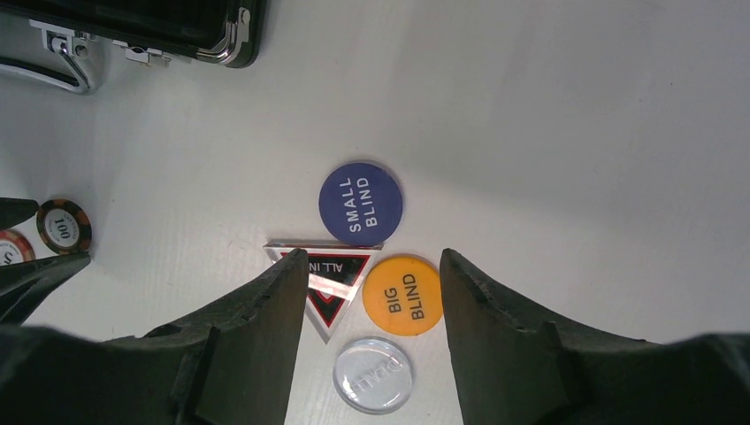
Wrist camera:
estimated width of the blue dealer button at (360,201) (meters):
0.048
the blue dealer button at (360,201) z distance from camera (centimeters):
21.3
